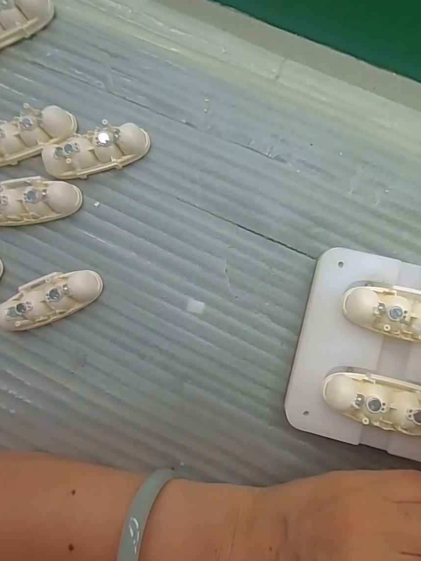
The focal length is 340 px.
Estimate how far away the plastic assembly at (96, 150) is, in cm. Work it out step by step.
Endpoints: (47, 172), (144, 130)
Physical size ≈ 6.3 cm
Size in the image = √((144 − 47)² + (172 − 130)²) = 106 px
Depth = focal length × physical size / size in the image = 340 × 6.3 / 106 = 20.2 cm
